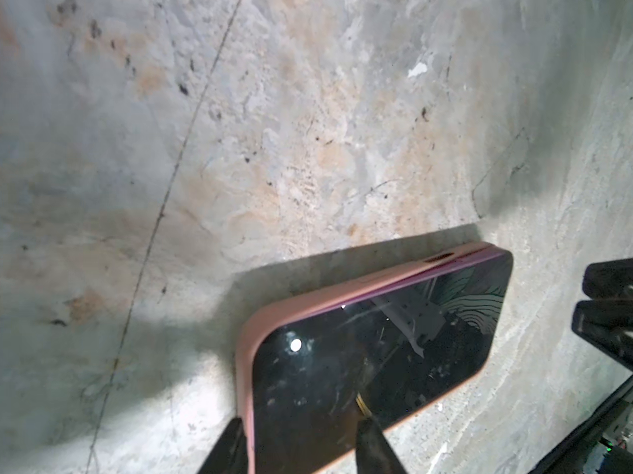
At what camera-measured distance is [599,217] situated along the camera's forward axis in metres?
0.278

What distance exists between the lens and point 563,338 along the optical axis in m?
0.285

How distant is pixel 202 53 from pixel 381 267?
10.2 centimetres

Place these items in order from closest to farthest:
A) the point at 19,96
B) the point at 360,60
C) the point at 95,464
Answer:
1. the point at 19,96
2. the point at 95,464
3. the point at 360,60

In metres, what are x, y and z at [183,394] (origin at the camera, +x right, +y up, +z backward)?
(-0.044, -0.048, -0.107)

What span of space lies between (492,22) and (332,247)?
0.412 ft

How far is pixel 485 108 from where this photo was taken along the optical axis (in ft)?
0.557

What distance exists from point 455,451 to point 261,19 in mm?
247

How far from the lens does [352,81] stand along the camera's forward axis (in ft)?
0.403

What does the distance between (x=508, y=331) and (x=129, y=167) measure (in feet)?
0.781

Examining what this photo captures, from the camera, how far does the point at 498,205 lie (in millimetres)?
192

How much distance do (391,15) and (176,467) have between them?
16.8 cm

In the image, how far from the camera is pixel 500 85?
173 millimetres

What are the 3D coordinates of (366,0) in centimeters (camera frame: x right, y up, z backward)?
(1.7, 7.8, -12.0)

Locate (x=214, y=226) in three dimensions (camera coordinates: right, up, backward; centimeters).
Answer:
(-3.2, 0.3, -10.3)

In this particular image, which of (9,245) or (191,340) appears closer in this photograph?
(9,245)

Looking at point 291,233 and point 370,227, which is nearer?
point 291,233

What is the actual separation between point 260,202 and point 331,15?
63mm

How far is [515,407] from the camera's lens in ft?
0.842

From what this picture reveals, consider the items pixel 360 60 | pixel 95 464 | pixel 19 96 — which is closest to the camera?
pixel 19 96

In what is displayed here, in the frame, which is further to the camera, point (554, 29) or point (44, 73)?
point (554, 29)

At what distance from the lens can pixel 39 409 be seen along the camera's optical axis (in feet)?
0.279

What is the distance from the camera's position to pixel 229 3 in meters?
0.095
